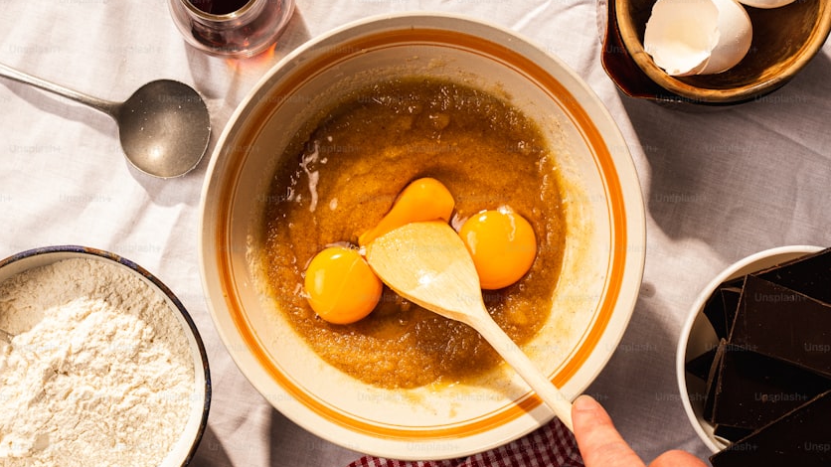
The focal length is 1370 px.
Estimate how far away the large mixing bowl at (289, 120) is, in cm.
67.0
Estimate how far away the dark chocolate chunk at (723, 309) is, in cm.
67.4
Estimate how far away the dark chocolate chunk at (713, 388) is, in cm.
67.1
